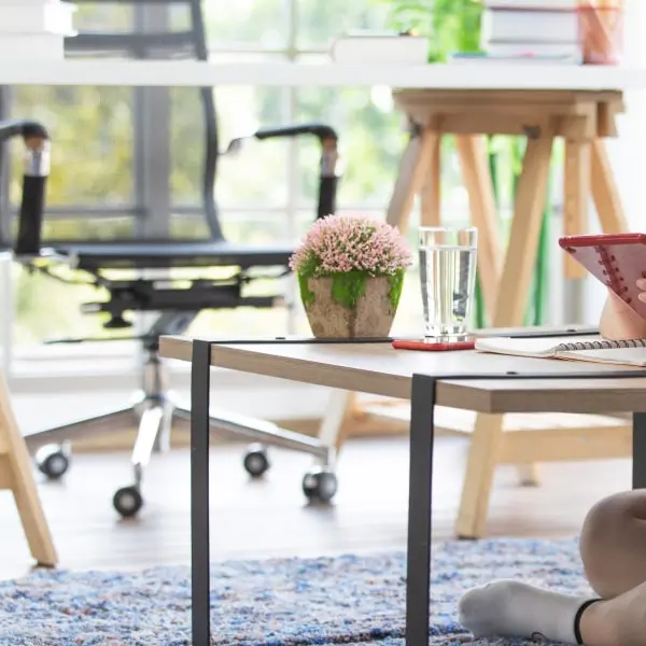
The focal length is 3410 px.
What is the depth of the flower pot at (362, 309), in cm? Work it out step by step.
Edges: (300, 292), (400, 292)
Real size ≈ 12.4 cm
Apparent size = 400 − 300 = 100 px
Depth = focal length × real size / apparent size = 3410 × 12.4 / 100 = 422.8 cm
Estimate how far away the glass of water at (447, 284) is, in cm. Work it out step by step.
Edges: (448, 227), (448, 342)
Real size ≈ 14.1 cm
Apparent size = 342 − 227 = 115 px
Depth = focal length × real size / apparent size = 3410 × 14.1 / 115 = 418.1 cm
